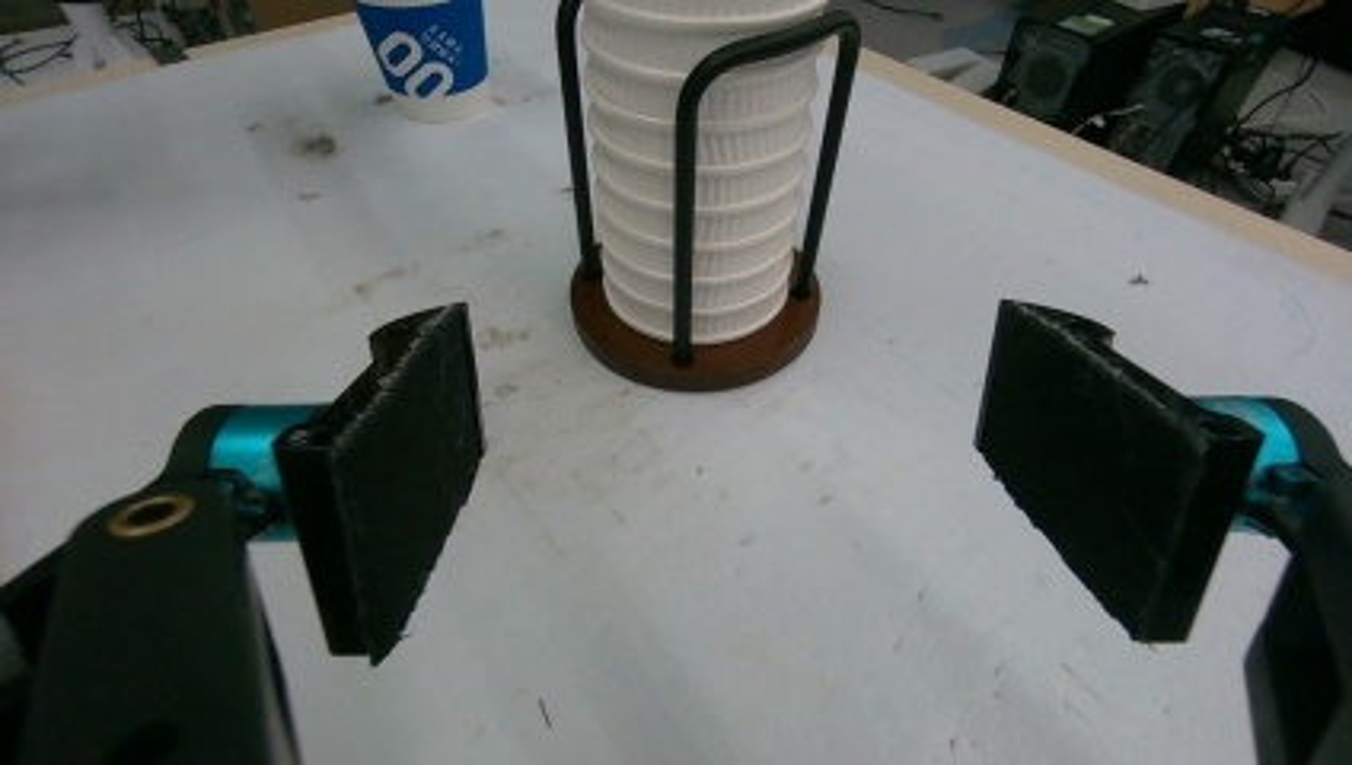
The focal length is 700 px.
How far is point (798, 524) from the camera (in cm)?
23.1
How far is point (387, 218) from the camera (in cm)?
35.2
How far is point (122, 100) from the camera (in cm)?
44.3
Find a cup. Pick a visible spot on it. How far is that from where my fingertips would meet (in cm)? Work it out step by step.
Where the fingertips would meet: at (730, 422), depth ≈ 11.2 cm
Cup: at (425, 33), depth ≈ 38.1 cm
Ahead = object depth - fingertip depth = 38.1 - 11.2 = 26.9 cm
Right of the fingertips ≈ -14.7 cm
Down from the fingertips ≈ -19.9 cm
Straight-line distance = √(ahead² + right² + down²) = √(26.9² + (-14.7)² + (-19.9)²) = 36.5 cm
